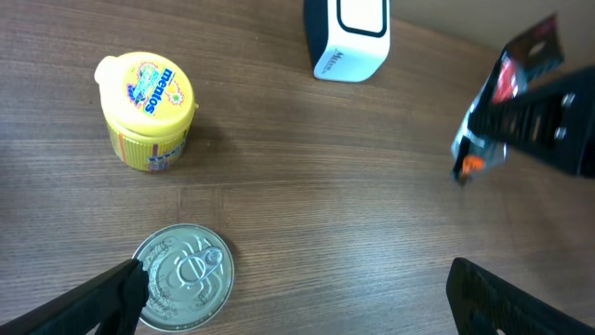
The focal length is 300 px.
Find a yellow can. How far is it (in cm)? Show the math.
Pixel: (150, 105)
Endpoints: (106, 120), (193, 97)
Apparent size = sqrt((193 - 106)^2 + (120 - 97)^2) = 90 px
Real size ≈ 5.4 cm
Depth = focal length * real size / apparent size = 300 * 5.4 / 90 = 18.0 cm
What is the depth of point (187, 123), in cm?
20.0
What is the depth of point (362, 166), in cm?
36.5
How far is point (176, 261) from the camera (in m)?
0.223
